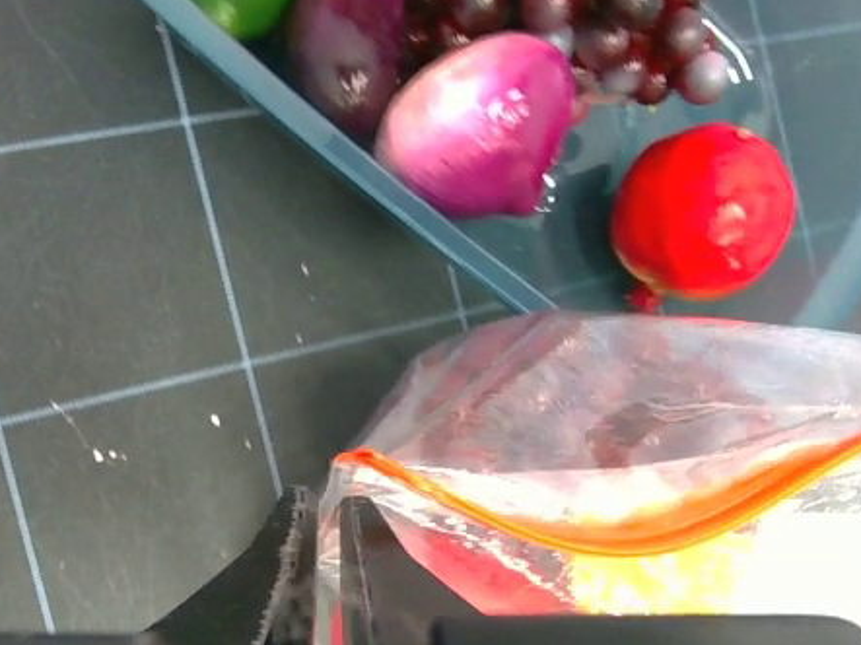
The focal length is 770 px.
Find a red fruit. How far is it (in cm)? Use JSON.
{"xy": [702, 218], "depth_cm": 31.4}
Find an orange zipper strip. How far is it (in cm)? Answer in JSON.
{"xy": [716, 511], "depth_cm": 15.6}
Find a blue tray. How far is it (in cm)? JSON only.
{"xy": [832, 35], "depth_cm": 42.6}
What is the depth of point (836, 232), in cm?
42.1
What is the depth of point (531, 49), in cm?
27.3
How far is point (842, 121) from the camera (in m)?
0.425
